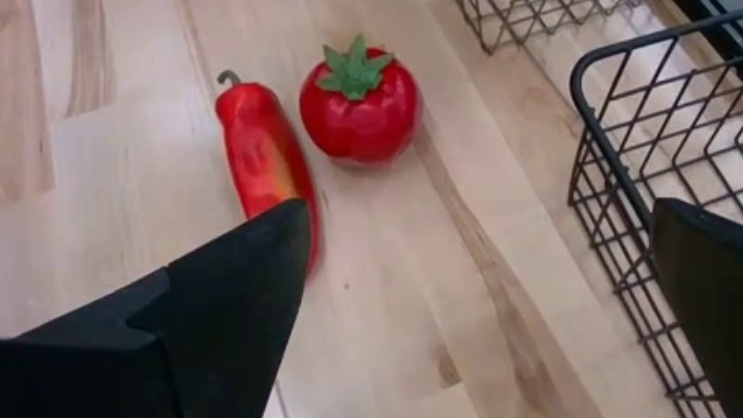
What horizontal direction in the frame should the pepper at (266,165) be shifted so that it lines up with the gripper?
Right.
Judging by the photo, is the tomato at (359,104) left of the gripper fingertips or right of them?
Left.
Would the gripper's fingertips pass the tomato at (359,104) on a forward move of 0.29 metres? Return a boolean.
True
